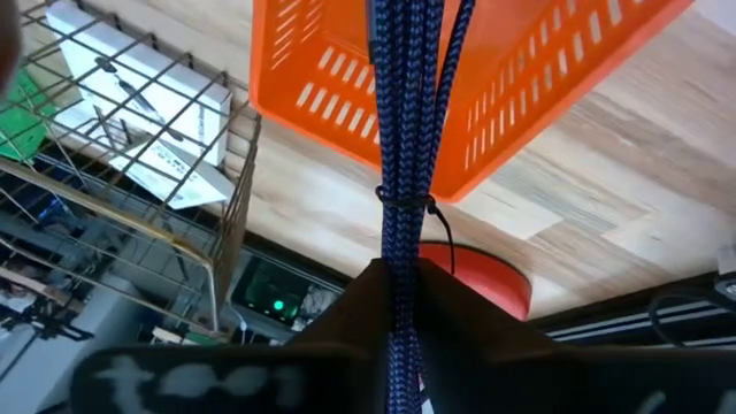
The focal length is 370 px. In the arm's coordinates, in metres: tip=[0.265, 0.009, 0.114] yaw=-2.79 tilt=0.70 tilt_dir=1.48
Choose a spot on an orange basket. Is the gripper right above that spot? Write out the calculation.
Orange basket: at (506, 105)
Going straight down, the gripper lands at: (482, 40)
Offset right in the image ≈ 0.018 m
Offset up in the image ≈ -0.011 m
Image right, in the arm's axes = (cos(yaw), sin(yaw)) = (cos(-2.79), sin(-2.79)) = (-0.939, -0.344)
Image up, in the arm's axes = (-sin(yaw), cos(yaw)) = (0.344, -0.939)
Move = offset right · image right + offset up · image up = 0.018 · (-0.939, -0.344) + (-0.011) · (0.344, -0.939) = (-0.021, 0.004) m
Goal = tip + move = (0.265, 0.009) + (-0.021, 0.004) = (0.244, 0.013) m
Length of the move = √((-0.021)² + 0.004²) = 0.021 m
Lined up (within 0.02 m)? 0.021 ≥ 0.02, so no
